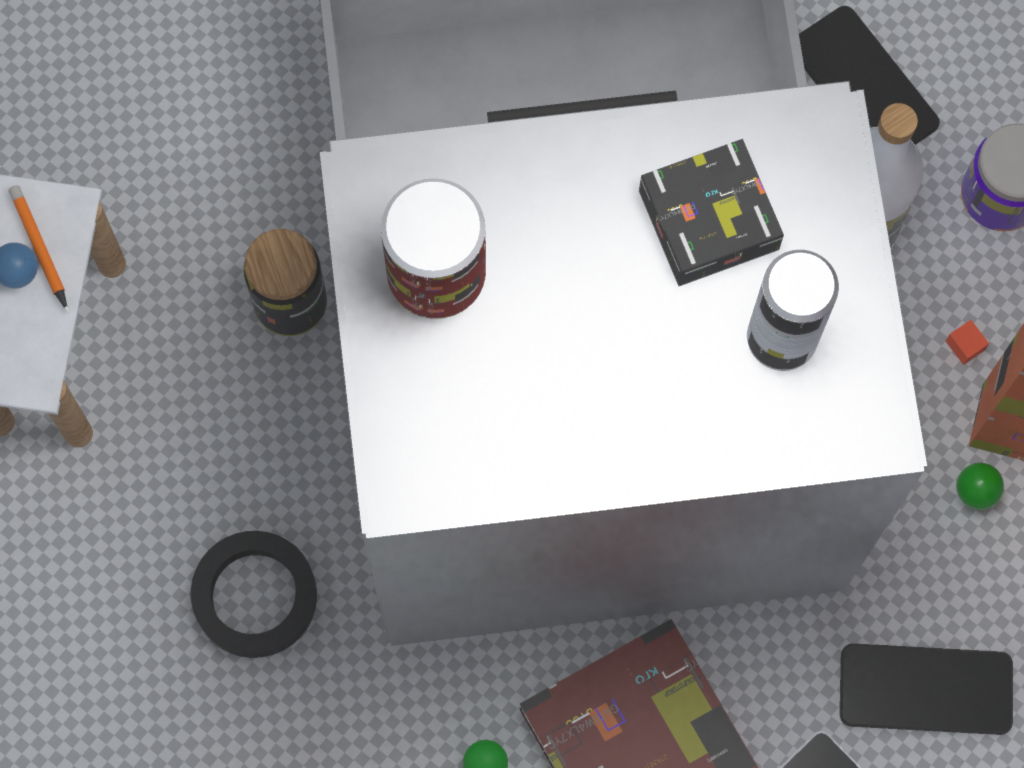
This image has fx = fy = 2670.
Is the ball at (980, 486) nearer than 4 feet to the camera or not?
A. Yes
B. No
B
What's the 3D distance the phone at (864, 66) to the can at (434, 248)?
A. 2.6 feet
B. 1.4 feet
C. 0.8 feet
D. 0.4 feet
A
Between the phone at (864, 66) and the can at (434, 248), what's closest to the camera?
A. the can
B. the phone
A
Which one is closer up, the surface at (684, 765) or the surface at (823, 212)?
A. the surface at (823, 212)
B. the surface at (684, 765)
A
